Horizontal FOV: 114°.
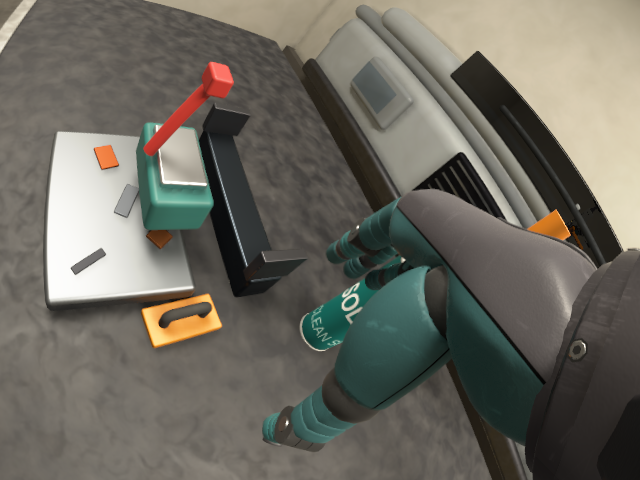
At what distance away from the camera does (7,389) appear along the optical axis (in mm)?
198

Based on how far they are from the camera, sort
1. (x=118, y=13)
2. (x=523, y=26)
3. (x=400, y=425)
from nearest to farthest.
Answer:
(x=400, y=425) → (x=118, y=13) → (x=523, y=26)

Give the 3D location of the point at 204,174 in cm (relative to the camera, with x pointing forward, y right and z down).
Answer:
(36.4, -13.9, -7.9)

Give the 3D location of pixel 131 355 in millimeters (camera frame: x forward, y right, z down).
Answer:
(320, -224, 138)

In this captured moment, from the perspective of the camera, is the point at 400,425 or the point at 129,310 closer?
the point at 129,310

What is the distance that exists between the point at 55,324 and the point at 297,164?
1.940ft

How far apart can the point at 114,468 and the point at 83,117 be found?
53.5cm

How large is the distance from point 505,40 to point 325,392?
2605mm

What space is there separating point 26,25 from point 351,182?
37.71 inches

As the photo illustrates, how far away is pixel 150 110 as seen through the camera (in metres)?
0.534

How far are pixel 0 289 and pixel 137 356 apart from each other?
196 mm

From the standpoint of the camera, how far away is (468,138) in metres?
1.937

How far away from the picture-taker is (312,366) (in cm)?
47.1

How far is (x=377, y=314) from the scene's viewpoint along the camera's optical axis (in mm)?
85

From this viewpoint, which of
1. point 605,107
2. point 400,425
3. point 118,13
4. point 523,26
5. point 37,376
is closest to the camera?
point 37,376

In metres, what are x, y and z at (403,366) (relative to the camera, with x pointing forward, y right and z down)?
(0.080, 0.022, 0.034)

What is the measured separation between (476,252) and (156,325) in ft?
1.241

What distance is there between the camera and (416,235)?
0.101 meters

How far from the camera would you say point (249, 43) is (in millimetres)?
964

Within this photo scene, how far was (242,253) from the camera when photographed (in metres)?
0.432

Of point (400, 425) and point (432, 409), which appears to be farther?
point (432, 409)

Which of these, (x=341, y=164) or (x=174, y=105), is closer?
(x=174, y=105)

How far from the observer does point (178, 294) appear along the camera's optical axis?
381 millimetres
